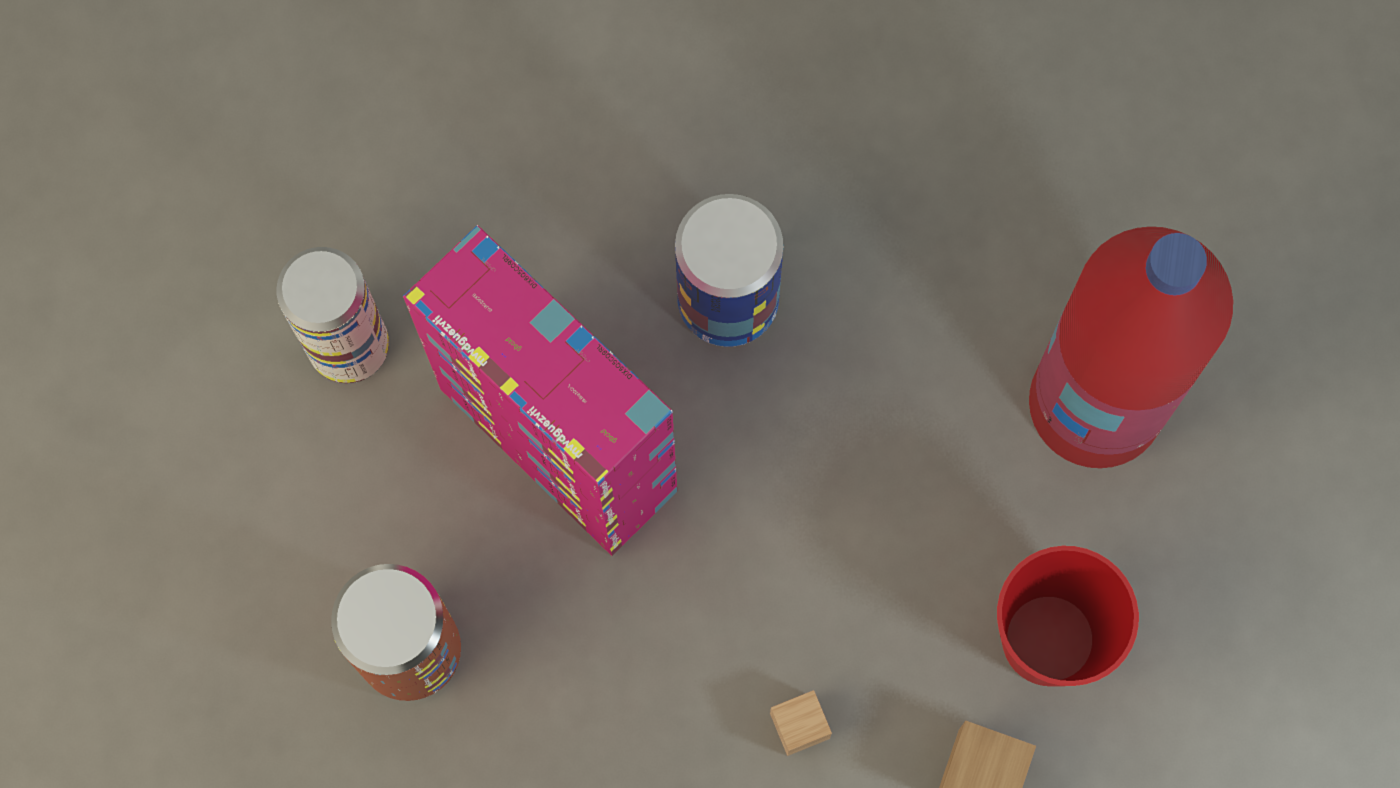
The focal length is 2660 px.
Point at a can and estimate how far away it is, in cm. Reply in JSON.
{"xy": [333, 314], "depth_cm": 159.7}
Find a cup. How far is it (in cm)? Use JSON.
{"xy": [1066, 617], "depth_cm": 168.1}
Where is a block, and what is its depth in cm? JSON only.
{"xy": [800, 723], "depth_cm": 164.1}
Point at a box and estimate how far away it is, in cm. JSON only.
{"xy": [545, 389], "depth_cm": 149.9}
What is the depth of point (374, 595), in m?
1.567
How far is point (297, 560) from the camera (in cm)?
169.7
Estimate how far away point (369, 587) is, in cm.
156.8
